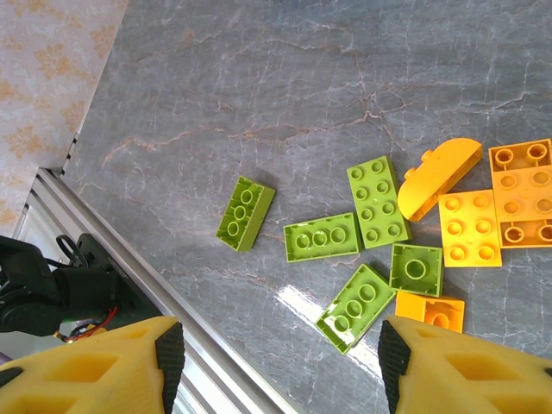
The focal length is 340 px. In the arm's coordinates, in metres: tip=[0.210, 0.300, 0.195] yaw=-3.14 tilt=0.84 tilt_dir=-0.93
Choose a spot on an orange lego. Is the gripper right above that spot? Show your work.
Orange lego: pixel (445, 164)
Where the gripper would land: (411, 293)
Offset right in the image ≈ 0.028 m
Offset up in the image ≈ 0.081 m
Image right, in the arm's axes = (cos(yaw), sin(yaw)) = (cos(-3.14), sin(-3.14)) = (-1.000, -0.002)
Image up, in the arm's axes = (-sin(yaw), cos(yaw)) = (0.002, -1.000)
Move = offset right · image right + offset up · image up = 0.028 · (-1.000, -0.002) + 0.081 · (0.002, -1.000) = (-0.028, -0.081) m
Target = tip + move = (0.210, 0.300) + (-0.028, -0.081) = (0.182, 0.219) m
Distance to move = √((-0.028)² + (-0.081)²) = 0.086 m
Lined up (within 0.02 m)? 0.086 ≥ 0.02, so no
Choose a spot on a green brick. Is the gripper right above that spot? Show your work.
Green brick: pixel (366, 295)
Where the gripper would land: (411, 293)
Offset right in the image ≈ -0.035 m
Offset up in the image ≈ -0.004 m
Image right, in the arm's axes = (cos(yaw), sin(yaw)) = (cos(-3.14), sin(-3.14)) = (-1.000, -0.002)
Image up, in the arm's axes = (-sin(yaw), cos(yaw)) = (0.002, -1.000)
Move = offset right · image right + offset up · image up = -0.035 · (-1.000, -0.002) + (-0.004) · (0.002, -1.000) = (0.035, 0.004) m
Target = tip + move = (0.210, 0.300) + (0.035, 0.004) = (0.245, 0.304) m
Distance to move = √(0.035² + 0.004²) = 0.035 m
Lined up (within 0.02 m)? 0.035 ≥ 0.02, so no
